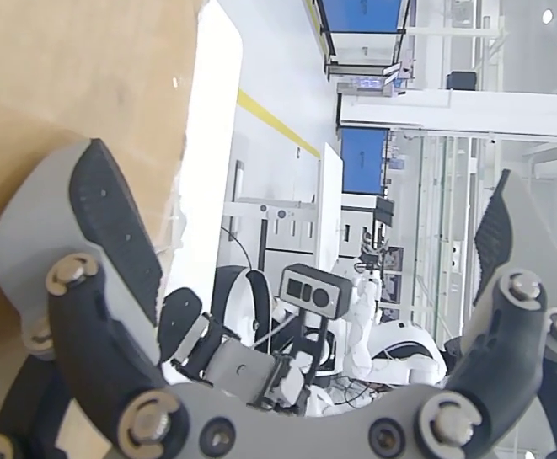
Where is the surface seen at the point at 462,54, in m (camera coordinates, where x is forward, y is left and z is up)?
(5.680, -2.838, 2.674)

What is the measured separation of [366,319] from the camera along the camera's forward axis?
176.6 cm

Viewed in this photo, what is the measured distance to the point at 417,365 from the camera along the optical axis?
1.732m

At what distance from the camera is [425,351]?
70.89 inches

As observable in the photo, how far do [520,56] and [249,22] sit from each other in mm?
5093

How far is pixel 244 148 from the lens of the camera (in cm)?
260.0

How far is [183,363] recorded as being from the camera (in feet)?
1.162

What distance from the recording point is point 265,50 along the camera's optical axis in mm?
2705

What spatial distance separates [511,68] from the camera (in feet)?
18.108

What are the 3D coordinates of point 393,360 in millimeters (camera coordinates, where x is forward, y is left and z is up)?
(1751, -476, -537)

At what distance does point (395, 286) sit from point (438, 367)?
205.60 inches

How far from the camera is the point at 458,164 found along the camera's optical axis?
20.555ft

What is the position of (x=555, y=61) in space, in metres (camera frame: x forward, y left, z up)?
(5.289, -4.086, 2.419)

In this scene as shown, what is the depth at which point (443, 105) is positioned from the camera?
4993 millimetres

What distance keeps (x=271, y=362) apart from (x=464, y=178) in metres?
6.689
